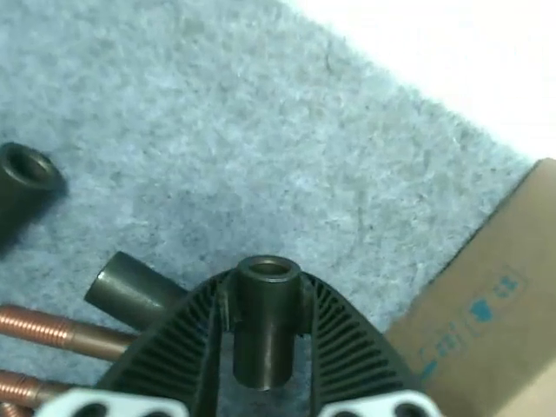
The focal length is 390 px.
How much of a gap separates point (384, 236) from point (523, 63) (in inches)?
2.48

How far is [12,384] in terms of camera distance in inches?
5.36

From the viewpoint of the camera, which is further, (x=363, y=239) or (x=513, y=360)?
(x=363, y=239)

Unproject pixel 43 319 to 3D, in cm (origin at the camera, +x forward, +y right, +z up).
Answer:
(13.0, -8.1, -3.6)

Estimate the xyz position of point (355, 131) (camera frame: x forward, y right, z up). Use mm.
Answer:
(116, 20, 23)

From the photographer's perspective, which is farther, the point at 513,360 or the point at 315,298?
the point at 315,298

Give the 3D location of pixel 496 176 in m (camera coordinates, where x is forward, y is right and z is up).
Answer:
(0.120, 0.063, 0.010)

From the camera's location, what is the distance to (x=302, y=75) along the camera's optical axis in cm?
11.1

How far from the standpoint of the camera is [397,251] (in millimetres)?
127

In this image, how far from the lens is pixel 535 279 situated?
0.313 ft

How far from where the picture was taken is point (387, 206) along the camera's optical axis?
4.84 inches

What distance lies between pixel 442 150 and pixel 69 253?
4.81 inches

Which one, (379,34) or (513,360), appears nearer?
(513,360)

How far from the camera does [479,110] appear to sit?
0.114 m

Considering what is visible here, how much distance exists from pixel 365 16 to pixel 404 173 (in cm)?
4.6

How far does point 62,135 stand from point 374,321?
4.55 inches

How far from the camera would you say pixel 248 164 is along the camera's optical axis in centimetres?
11.9

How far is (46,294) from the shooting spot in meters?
0.133

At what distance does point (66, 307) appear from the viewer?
0.134m

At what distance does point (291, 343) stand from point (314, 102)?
0.232 ft

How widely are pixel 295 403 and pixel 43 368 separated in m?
0.093
